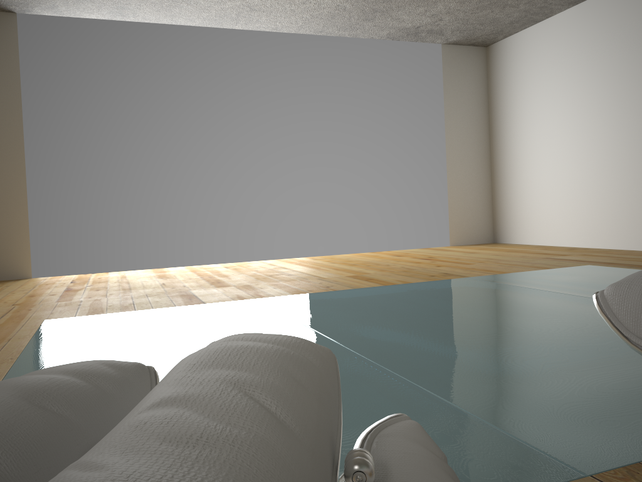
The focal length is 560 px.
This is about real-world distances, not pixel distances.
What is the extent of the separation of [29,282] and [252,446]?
5.24 m

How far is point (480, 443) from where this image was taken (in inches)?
44.4

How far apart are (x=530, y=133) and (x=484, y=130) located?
2.42 feet

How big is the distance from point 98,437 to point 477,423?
1022 mm

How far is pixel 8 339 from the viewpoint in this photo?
241 cm

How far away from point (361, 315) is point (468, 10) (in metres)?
4.21

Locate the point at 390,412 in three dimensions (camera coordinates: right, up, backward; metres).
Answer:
(0.17, -0.45, -1.33)

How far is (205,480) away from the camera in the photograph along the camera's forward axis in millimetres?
207

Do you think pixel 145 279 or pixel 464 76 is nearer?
pixel 145 279

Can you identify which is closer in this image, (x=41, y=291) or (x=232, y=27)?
(x=41, y=291)

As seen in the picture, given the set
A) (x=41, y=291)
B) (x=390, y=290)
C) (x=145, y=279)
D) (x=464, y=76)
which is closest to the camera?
(x=390, y=290)

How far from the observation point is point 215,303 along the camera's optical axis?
3133 millimetres

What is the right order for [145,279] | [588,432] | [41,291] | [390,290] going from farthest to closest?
[145,279] → [41,291] → [390,290] → [588,432]

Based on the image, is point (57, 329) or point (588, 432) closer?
point (588, 432)

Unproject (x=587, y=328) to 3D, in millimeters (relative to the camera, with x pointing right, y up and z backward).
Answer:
(1003, -392, -2093)

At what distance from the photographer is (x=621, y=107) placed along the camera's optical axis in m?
5.17

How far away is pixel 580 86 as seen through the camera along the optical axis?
221 inches

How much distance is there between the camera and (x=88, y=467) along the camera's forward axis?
8.6 inches

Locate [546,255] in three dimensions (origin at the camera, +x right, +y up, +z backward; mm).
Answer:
(2057, -281, -5072)

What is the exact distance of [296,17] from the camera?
18.3ft

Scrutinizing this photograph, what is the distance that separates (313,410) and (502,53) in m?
7.04

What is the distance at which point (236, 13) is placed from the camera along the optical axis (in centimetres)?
539

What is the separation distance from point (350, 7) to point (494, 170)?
2822 millimetres
